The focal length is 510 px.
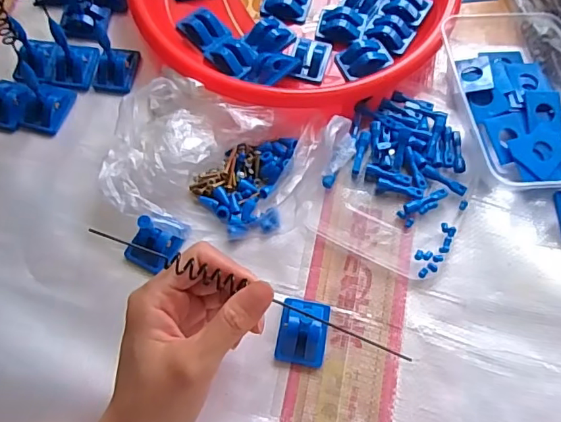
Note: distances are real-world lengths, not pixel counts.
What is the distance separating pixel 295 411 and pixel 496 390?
0.14 meters

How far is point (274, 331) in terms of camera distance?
364 millimetres

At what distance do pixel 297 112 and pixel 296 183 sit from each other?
0.06 metres

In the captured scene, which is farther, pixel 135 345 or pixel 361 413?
pixel 361 413

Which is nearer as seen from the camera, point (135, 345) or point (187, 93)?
point (135, 345)

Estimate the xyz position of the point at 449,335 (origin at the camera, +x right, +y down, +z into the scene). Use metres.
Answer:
(0.122, 0.089, 0.366)

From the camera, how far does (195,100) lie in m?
0.42

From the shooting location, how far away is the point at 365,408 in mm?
346

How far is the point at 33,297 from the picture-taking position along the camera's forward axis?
0.37 m

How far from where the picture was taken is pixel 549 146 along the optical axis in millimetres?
419

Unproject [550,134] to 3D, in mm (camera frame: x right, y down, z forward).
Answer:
(224, -64, 422)

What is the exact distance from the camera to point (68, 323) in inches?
14.41

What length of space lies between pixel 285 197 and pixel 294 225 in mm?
24

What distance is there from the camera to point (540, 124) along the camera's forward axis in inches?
16.64

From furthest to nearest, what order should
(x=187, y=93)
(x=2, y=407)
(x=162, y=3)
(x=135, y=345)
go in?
(x=162, y=3) > (x=187, y=93) > (x=2, y=407) > (x=135, y=345)

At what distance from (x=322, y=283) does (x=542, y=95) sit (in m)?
0.25

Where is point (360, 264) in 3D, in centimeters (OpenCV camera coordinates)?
(6.1, 4.1, 38.7)

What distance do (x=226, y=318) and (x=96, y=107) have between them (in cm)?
27.1

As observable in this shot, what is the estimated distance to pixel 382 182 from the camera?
0.40 metres

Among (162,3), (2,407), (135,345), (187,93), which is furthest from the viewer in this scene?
(162,3)

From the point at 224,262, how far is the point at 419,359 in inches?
6.41

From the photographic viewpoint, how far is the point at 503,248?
0.39 meters

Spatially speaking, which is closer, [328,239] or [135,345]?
[135,345]
